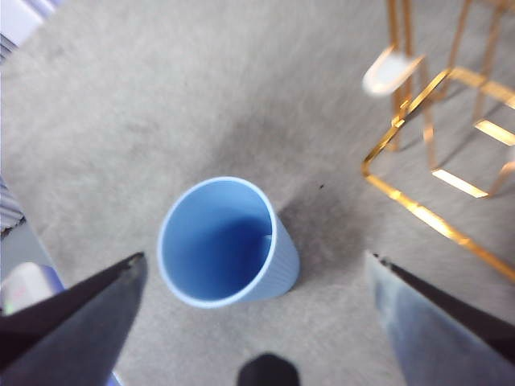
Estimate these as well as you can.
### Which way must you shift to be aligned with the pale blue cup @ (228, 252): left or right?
left

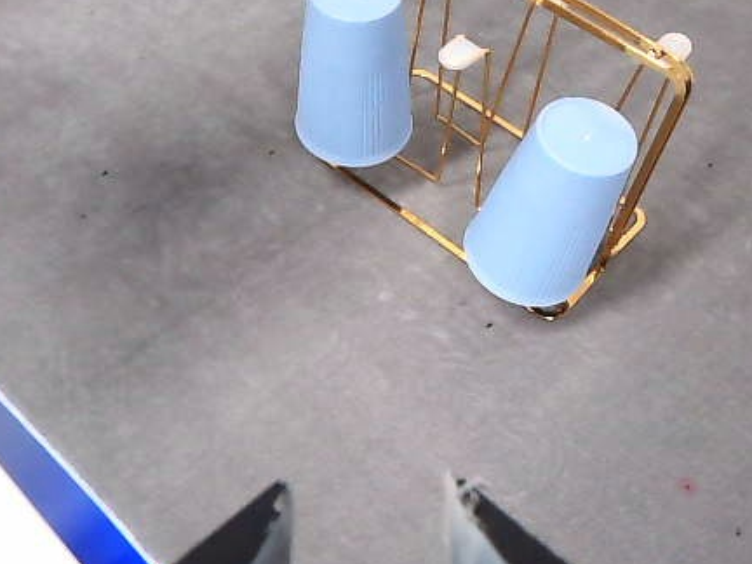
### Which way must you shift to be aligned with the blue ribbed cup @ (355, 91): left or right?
left

